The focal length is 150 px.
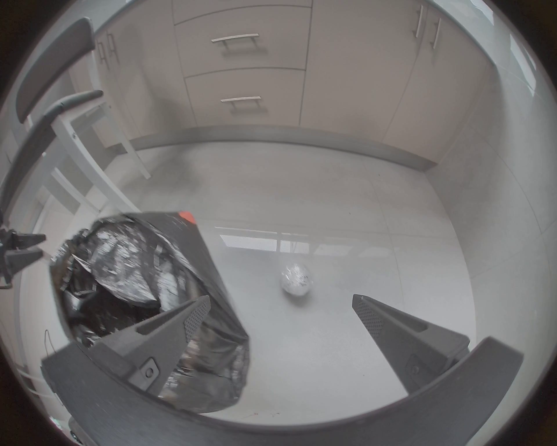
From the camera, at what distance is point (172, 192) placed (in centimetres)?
50.3

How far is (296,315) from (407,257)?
1.320 ft

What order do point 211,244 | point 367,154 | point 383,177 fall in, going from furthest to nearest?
point 367,154
point 383,177
point 211,244

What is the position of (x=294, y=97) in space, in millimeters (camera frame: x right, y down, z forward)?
(59, -459, 452)

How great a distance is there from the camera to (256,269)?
0.37m

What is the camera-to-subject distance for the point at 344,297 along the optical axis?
338 millimetres

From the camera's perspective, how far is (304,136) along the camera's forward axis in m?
0.64

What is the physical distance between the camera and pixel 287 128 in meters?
0.61

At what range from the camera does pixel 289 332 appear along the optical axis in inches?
11.65

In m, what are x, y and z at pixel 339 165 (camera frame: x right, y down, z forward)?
(0.269, -0.255, 0.608)

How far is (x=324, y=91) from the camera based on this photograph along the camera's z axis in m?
0.41

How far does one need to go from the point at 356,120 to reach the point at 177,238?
2.263ft

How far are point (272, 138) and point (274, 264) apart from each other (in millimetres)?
587

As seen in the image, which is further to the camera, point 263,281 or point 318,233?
point 318,233

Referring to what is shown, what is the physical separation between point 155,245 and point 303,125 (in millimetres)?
640

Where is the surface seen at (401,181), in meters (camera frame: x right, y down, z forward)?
(0.598, -0.199, 0.587)

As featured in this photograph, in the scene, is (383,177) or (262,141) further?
(262,141)

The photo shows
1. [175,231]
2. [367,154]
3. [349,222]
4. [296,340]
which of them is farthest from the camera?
[367,154]

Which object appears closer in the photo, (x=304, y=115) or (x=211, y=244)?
(x=211, y=244)

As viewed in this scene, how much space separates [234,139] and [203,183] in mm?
319

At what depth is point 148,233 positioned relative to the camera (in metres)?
0.12

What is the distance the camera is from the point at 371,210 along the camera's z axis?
1.593 feet

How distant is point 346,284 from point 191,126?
2.825 ft
